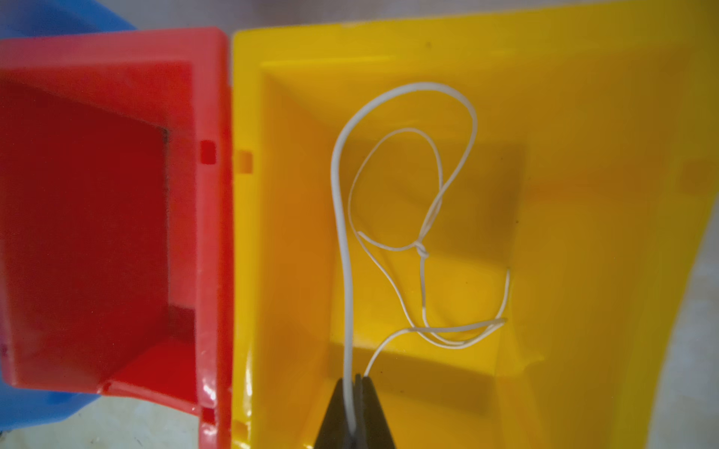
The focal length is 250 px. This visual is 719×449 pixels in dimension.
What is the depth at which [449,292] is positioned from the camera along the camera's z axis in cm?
14.4

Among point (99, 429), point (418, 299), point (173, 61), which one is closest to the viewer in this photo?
point (173, 61)

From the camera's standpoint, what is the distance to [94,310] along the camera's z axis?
0.143 m

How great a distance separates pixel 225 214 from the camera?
8.8 centimetres

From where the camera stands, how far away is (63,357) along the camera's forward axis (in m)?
0.133

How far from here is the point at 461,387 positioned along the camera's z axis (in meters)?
0.149

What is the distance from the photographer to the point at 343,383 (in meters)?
0.082

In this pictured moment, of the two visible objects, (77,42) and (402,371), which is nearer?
(77,42)

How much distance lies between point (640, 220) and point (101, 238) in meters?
0.229

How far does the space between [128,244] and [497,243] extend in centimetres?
21.8

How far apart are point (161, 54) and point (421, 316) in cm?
16.0

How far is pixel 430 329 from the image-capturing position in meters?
0.147

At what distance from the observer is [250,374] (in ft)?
0.299

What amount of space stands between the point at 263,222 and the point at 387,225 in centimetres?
7.9

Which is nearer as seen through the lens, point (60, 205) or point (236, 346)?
point (236, 346)

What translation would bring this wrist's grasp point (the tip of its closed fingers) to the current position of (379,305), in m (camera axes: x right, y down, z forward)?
(0.014, -0.013, 0.060)

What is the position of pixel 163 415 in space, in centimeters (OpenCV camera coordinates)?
(-16.6, 14.2, 21.7)

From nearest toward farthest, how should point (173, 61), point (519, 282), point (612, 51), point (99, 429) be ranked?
1. point (612, 51)
2. point (173, 61)
3. point (519, 282)
4. point (99, 429)

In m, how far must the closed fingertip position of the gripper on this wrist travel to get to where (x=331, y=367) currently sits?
0.076

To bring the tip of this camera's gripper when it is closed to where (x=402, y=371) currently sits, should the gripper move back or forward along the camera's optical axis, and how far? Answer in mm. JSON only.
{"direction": "forward", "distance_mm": 62}

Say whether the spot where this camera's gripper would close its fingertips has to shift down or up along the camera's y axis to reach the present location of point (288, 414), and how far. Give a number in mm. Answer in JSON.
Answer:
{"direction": "down", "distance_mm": 26}

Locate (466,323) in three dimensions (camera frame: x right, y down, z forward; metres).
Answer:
(0.064, 0.045, 0.144)

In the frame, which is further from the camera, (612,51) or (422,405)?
(422,405)

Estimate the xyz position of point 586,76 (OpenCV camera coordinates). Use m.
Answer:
(0.063, -0.041, 0.069)

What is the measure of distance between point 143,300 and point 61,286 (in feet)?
0.147

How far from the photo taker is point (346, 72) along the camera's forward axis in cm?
7.7

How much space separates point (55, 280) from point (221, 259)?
111mm
